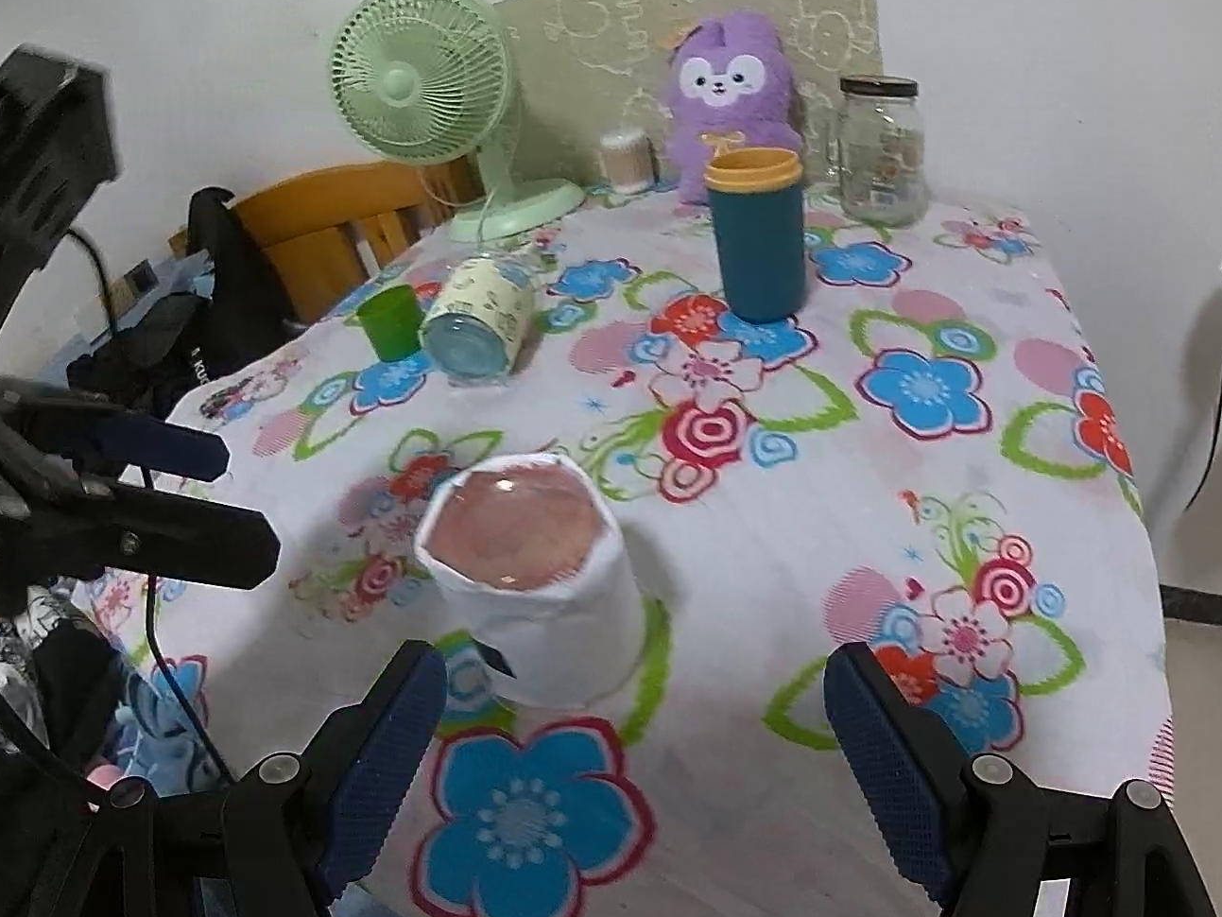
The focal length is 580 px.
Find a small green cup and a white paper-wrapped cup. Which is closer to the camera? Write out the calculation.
Small green cup: pixel (389, 323), depth ~ 41.5 cm
White paper-wrapped cup: pixel (532, 597), depth ~ 16.3 cm
Compare the depths: 16.3 < 41.5
Closer: white paper-wrapped cup
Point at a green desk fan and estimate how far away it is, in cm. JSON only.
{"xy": [431, 95], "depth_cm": 45.4}
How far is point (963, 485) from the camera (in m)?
0.245
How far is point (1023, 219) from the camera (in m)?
0.458
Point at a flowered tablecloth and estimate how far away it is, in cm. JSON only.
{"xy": [827, 513], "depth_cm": 25.0}
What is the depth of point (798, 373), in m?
0.322
